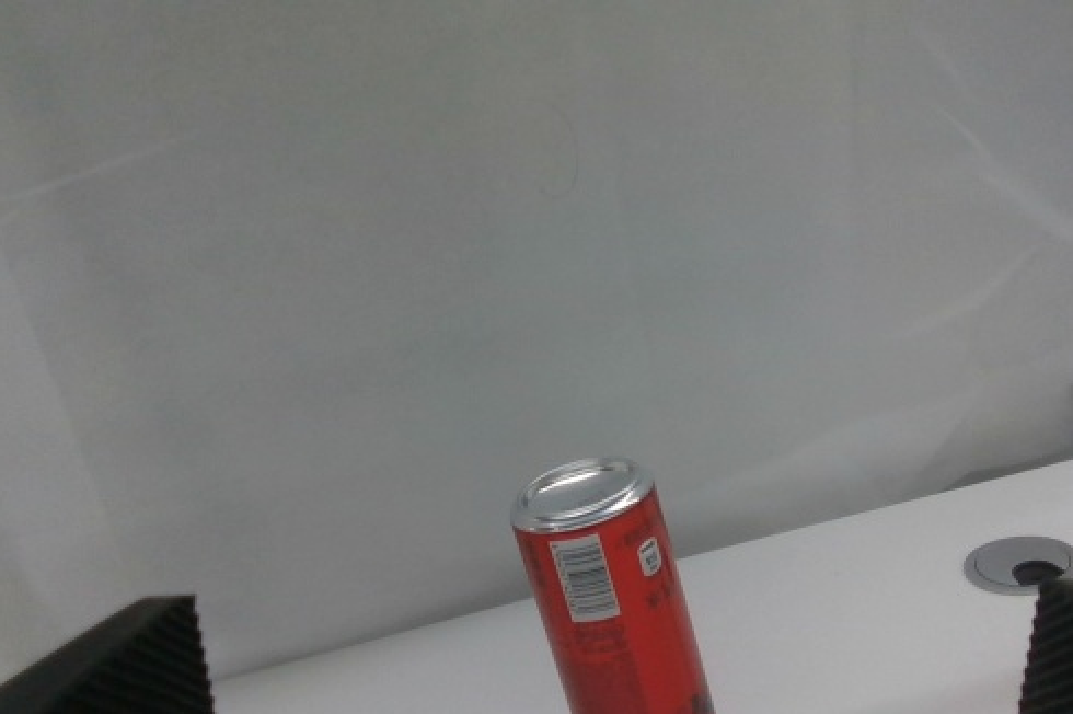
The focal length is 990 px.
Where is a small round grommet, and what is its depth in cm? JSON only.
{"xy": [1021, 563], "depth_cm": 49.6}
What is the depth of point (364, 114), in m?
0.535
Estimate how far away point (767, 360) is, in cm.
60.2
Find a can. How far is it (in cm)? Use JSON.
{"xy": [620, 625], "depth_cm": 34.5}
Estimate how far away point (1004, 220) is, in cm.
59.7
